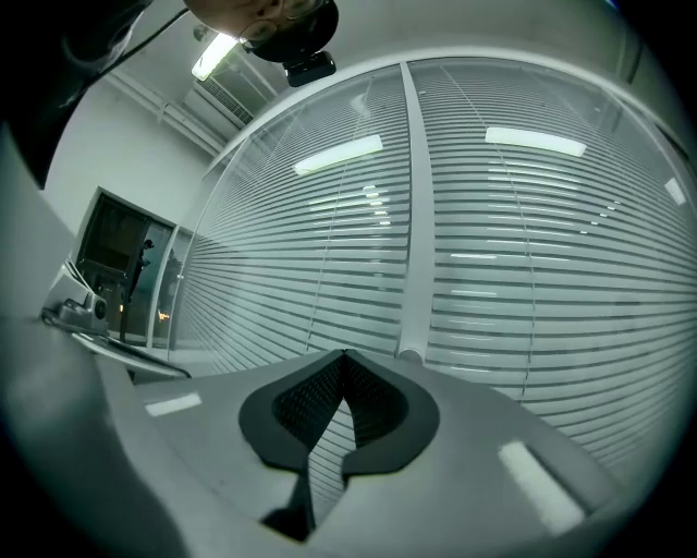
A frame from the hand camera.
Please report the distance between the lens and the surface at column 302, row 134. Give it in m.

0.527 m.

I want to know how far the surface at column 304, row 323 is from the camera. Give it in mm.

293 mm.

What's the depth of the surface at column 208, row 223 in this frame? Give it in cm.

70.5 cm.

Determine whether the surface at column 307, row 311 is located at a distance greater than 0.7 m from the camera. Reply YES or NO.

NO.

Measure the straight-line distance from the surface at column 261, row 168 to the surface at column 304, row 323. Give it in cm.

67.8 cm.

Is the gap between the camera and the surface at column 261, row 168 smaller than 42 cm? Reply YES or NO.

NO.

